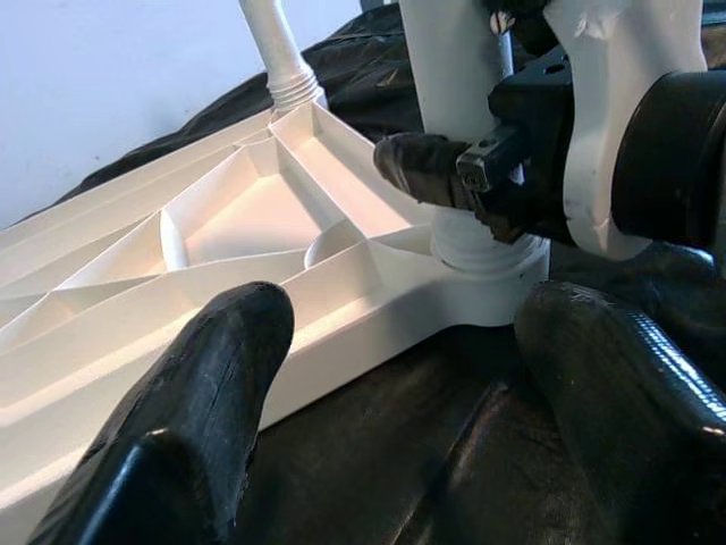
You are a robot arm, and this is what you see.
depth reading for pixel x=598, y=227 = 13.6cm
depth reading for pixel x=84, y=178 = 59.8cm
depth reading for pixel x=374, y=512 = 16.8cm
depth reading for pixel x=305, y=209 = 34.4cm
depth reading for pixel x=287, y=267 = 25.8cm
